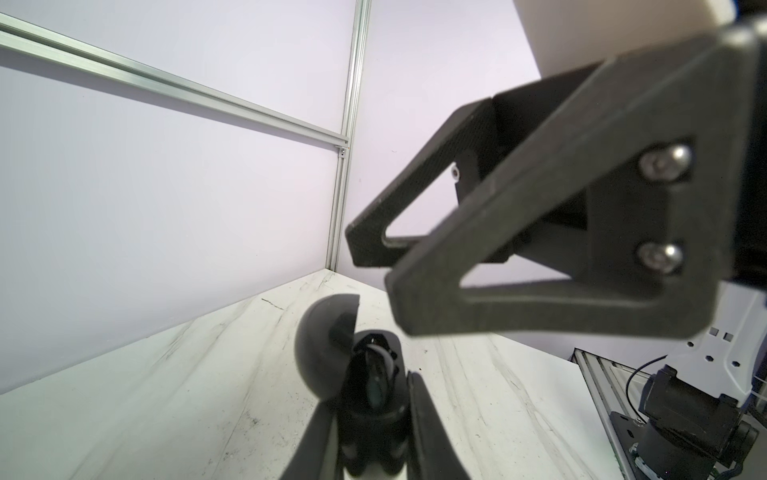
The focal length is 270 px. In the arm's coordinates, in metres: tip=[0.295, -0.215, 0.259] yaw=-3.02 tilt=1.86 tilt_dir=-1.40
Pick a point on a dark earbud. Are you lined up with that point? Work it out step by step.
Dark earbud: at (376, 374)
Spot straight below the gripper: (377, 389)
Gap right in the image ~ -0.003 m
Gap up in the image ~ -0.014 m (measured in the arm's xy plane; from this camera angle, the point appears above the landing spot)
Image right, in the arm's axes = (cos(yaw), sin(yaw)) = (cos(-3.02), sin(-3.02)) = (-0.993, -0.121)
Image up, in the arm's axes = (-sin(yaw), cos(yaw)) = (0.121, -0.993)
Move = gap right * image right + gap up * image up = -0.003 * (-0.993, -0.121) + (-0.014) * (0.121, -0.993) = (0.001, 0.014) m
Target = tip + move = (0.295, -0.215) + (0.001, 0.014) = (0.296, -0.201) m
Length of the move = sqrt(0.001**2 + 0.014**2) = 0.014 m
Lined up (within 0.02 m)? 0.014 < 0.02, so yes
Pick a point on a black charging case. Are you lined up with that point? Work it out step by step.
Black charging case: at (374, 419)
Spot straight below the gripper: (377, 389)
Gap right in the image ~ -0.003 m
Gap up in the image ~ -0.023 m
Image right, in the arm's axes = (cos(yaw), sin(yaw)) = (cos(-3.02), sin(-3.02)) = (-0.993, -0.121)
Image up, in the arm's axes = (-sin(yaw), cos(yaw)) = (0.121, -0.993)
Move = gap right * image right + gap up * image up = -0.003 * (-0.993, -0.121) + (-0.023) * (0.121, -0.993) = (0.000, 0.023) m
Target = tip + move = (0.295, -0.215) + (0.000, 0.023) = (0.295, -0.192) m
Length of the move = sqrt(0.000**2 + 0.023**2) = 0.023 m
Lined up (within 0.02 m)? 0.023 >= 0.02, so no
